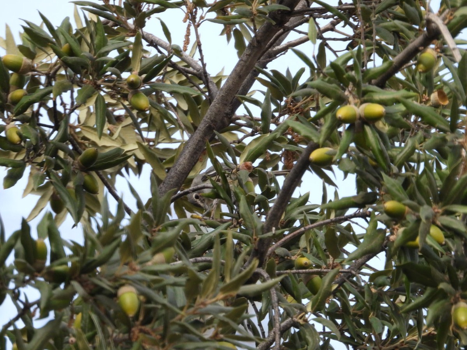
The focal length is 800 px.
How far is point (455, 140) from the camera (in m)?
0.68
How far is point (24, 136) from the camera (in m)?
0.81
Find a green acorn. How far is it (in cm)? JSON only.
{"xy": [128, 300], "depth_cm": 57.9}
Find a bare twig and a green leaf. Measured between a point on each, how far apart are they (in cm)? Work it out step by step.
Bare twig: at (315, 226), depth ≈ 74.1 cm
Green leaf: at (174, 88), depth ≈ 88.0 cm
Gap across the image ≈ 19.9 cm
Depth gap = 88.0 - 74.1 = 13.9 cm
Straight-line distance = √(gap across the image² + depth gap²) = √(19.9² + 13.9²) = 24.3 cm
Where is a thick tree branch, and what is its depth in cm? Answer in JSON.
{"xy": [282, 202], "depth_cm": 73.2}
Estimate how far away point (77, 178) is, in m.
0.83
